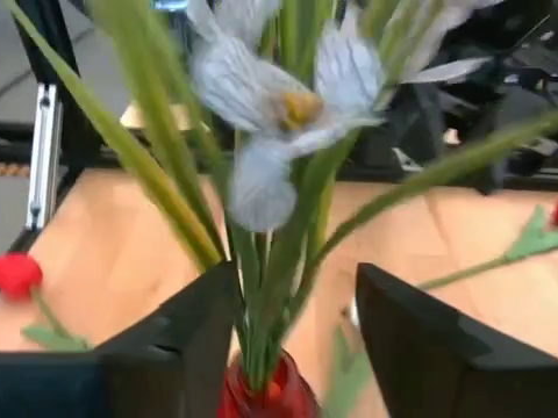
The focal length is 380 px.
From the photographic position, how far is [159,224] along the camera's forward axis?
1.280 ft

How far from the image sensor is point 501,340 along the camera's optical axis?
6.5 centimetres

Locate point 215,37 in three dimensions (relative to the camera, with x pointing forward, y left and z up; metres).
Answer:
(0.087, 0.015, 0.040)

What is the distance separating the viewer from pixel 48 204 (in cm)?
38.5

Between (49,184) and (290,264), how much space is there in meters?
0.371

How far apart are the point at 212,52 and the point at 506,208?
45.4 centimetres

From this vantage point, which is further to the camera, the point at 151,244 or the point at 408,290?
the point at 151,244

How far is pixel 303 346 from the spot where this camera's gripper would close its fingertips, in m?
0.208

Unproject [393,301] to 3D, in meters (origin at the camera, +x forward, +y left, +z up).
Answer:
(0.082, -0.025, -0.020)

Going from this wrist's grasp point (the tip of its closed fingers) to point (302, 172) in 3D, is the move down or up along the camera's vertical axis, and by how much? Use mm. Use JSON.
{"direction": "up", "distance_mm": 29}

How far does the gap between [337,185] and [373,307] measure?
0.370m

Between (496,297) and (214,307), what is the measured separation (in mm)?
349

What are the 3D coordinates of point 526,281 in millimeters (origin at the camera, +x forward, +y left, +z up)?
(363, -234, -69)

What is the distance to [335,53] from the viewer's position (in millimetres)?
96

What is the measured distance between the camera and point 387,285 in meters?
0.090

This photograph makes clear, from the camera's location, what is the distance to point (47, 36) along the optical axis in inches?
13.92

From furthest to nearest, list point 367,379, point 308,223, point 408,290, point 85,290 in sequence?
1. point 85,290
2. point 367,379
3. point 308,223
4. point 408,290

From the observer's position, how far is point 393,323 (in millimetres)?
82

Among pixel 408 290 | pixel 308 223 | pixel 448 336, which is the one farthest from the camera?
pixel 308 223

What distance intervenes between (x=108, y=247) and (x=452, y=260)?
0.341 m

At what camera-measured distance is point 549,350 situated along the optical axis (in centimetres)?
31.0

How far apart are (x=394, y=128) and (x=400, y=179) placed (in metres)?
0.249

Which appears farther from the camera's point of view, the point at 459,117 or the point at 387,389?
the point at 459,117

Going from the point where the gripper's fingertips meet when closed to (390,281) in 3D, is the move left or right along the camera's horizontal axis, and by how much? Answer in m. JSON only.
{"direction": "right", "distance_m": 0.021}

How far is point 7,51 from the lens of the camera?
2.914 m

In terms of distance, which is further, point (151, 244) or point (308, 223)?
point (151, 244)

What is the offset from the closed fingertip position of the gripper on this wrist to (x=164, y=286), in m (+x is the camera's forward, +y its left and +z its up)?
(0.222, 0.109, -0.050)
